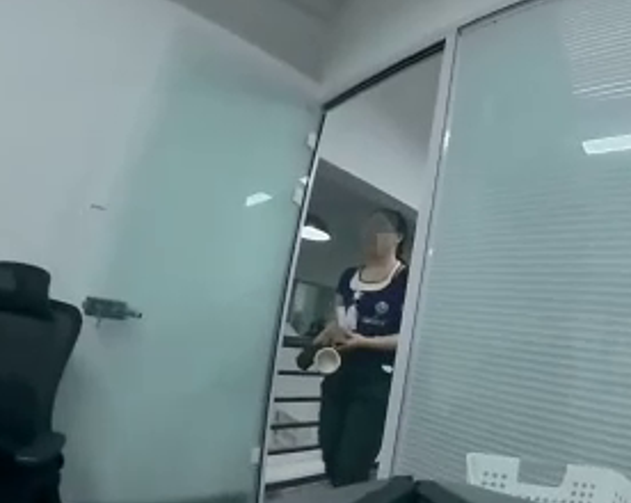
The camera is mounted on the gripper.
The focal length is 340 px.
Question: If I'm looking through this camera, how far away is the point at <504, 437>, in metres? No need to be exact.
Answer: Its depth is about 0.72m.

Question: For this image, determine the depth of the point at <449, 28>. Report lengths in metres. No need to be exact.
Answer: That's 1.38m.

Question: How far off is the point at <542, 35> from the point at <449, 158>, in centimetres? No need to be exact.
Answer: 58cm or so.

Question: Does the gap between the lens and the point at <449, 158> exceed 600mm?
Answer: Yes

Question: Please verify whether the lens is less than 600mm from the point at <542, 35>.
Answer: No

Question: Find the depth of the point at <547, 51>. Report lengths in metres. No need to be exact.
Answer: Approximately 0.95m.

